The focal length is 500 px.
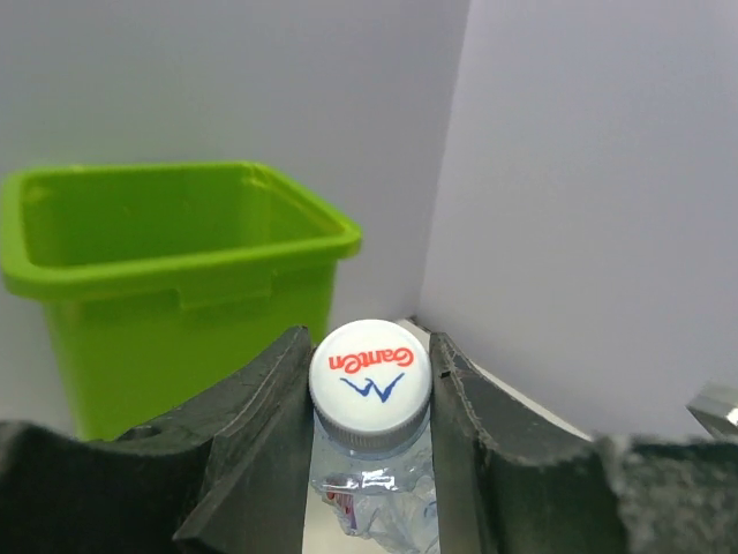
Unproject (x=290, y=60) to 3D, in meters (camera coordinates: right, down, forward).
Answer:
(-0.110, -0.302, 0.704)

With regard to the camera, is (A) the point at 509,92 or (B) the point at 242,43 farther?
(A) the point at 509,92

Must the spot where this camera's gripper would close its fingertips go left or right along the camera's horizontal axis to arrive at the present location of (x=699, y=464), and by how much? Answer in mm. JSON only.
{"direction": "right", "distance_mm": 21}

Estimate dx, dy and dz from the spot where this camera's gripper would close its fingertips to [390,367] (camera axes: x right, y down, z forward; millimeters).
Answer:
(4, 3, -30)

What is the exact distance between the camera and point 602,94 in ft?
2.408

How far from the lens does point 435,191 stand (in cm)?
101.6

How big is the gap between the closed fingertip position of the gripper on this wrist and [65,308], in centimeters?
32.2

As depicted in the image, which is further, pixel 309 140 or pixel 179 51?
pixel 309 140

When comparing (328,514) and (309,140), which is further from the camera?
(309,140)

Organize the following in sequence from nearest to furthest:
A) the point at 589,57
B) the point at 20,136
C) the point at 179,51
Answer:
the point at 20,136, the point at 179,51, the point at 589,57

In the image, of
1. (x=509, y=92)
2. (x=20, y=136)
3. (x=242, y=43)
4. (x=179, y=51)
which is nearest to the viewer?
(x=20, y=136)

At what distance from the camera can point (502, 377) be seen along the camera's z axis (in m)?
0.988

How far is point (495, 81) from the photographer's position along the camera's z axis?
867 mm

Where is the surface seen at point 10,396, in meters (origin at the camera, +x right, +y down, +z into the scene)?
(-0.452, 0.151, 0.640)

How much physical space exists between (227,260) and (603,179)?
610 mm

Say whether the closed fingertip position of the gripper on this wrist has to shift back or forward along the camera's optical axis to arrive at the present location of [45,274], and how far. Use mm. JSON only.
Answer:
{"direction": "forward", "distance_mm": 211}

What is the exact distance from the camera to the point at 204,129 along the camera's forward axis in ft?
2.190

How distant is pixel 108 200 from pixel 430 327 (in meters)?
0.712

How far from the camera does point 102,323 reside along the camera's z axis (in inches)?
15.49

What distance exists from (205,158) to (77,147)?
0.499 feet

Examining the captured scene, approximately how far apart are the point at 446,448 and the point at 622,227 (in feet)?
2.523

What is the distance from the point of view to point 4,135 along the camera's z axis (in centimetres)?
53.6

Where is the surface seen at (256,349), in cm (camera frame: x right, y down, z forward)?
(-10.8, 7.0, 48.5)

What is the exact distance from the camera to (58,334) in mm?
399

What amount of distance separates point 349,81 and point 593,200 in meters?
0.427

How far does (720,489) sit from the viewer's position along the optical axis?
3.0cm

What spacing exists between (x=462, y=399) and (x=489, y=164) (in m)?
0.877
